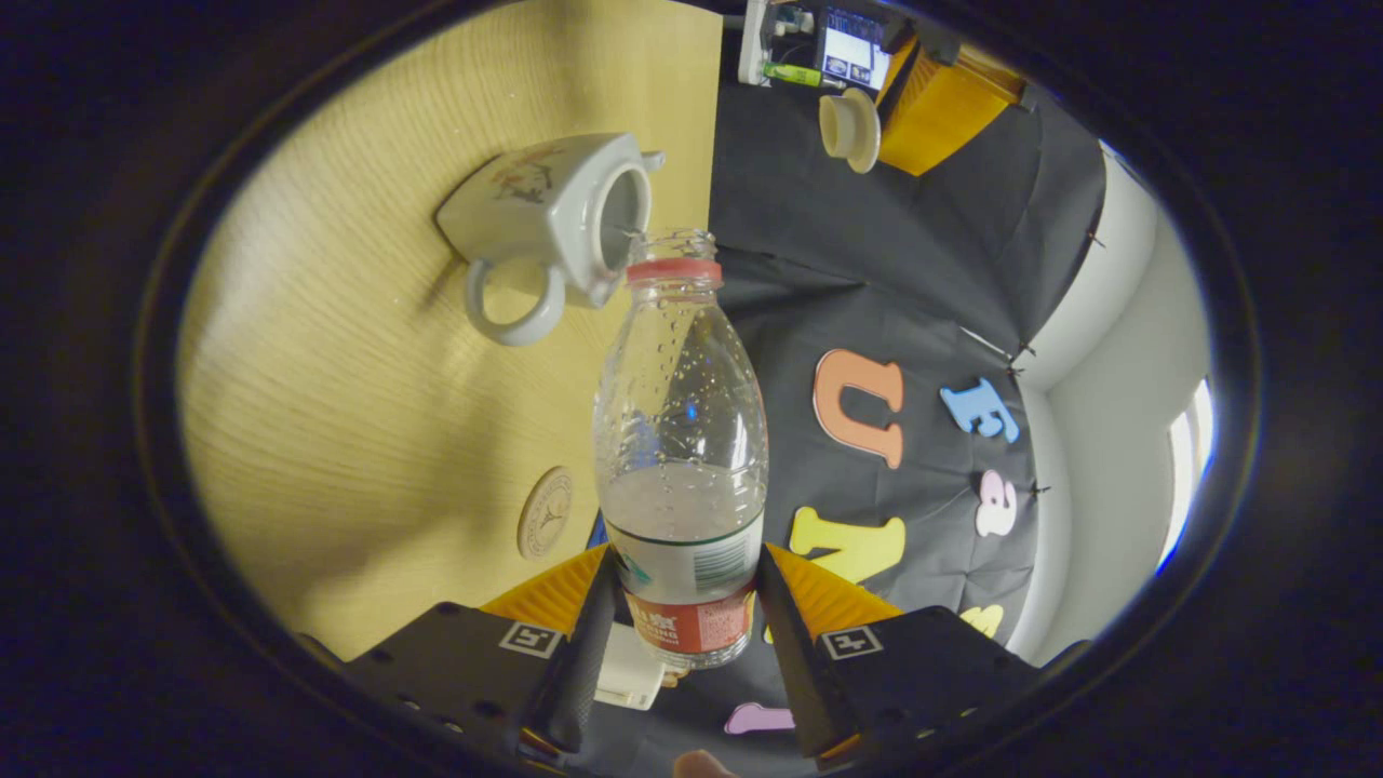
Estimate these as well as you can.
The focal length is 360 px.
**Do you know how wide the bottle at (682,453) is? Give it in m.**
I'd say 0.056 metres.

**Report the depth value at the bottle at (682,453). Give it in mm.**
About 105 millimetres.

